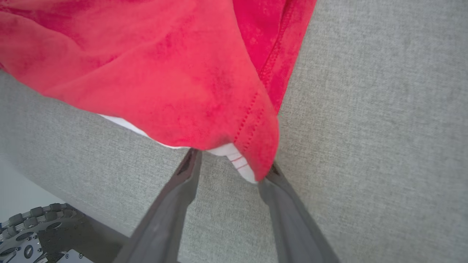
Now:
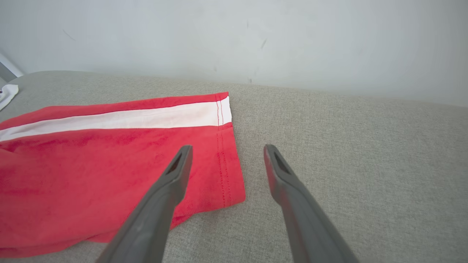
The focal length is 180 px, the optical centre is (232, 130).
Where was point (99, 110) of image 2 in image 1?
out of view
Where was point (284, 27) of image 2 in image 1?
out of view
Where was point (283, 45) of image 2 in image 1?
out of view
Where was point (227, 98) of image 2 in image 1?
out of view
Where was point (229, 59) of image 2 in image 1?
out of view
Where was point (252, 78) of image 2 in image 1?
out of view
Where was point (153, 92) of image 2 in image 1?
out of view
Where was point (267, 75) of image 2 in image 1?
out of view
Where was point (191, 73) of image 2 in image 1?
out of view
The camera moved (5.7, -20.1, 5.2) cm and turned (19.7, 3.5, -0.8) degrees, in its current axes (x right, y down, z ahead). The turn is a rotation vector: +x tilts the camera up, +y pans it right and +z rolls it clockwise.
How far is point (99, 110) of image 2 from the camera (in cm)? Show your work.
Match in image 1: out of view, so can't triangulate
Estimated depth ≈ 22.1 cm
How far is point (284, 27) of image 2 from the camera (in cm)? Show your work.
Match in image 1: out of view, so can't triangulate
Estimated depth ≈ 32.1 cm
